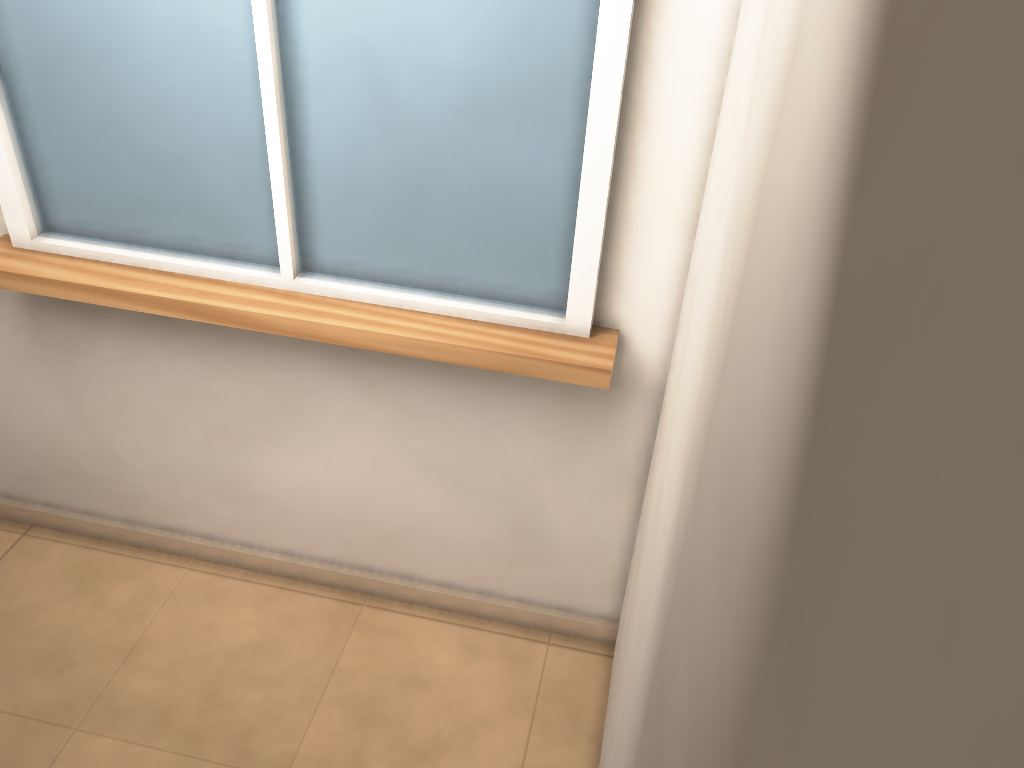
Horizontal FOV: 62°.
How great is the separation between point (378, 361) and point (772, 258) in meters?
1.281

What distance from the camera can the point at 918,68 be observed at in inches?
9.79

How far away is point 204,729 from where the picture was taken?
175.8 centimetres

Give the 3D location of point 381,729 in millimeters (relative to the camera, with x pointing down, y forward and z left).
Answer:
(718, 1781, 271)

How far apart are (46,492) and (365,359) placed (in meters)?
1.023

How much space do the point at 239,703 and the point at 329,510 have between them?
1.453 feet

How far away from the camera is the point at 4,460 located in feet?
6.887

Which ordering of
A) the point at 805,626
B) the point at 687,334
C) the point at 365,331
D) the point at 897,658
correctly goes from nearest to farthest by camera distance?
the point at 897,658
the point at 805,626
the point at 687,334
the point at 365,331

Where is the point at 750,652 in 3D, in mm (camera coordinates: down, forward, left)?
(111, 354, -98)

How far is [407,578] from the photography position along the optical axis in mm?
2037

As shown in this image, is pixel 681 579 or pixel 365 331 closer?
pixel 681 579

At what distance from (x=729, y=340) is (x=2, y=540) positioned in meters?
2.126

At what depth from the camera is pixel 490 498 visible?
183.8 cm

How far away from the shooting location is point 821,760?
230 millimetres

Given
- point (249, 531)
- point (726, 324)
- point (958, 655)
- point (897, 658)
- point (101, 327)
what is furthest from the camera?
point (249, 531)

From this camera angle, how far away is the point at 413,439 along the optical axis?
1789 millimetres

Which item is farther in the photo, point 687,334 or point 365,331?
point 365,331

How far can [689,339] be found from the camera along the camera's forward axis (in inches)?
44.05

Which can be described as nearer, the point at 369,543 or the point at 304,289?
the point at 304,289

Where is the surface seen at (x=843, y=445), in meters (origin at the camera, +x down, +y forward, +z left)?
(0.019, 0.262, -0.101)

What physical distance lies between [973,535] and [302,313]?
144.8 cm

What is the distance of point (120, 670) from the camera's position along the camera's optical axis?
1859 millimetres

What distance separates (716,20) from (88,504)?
71.36 inches
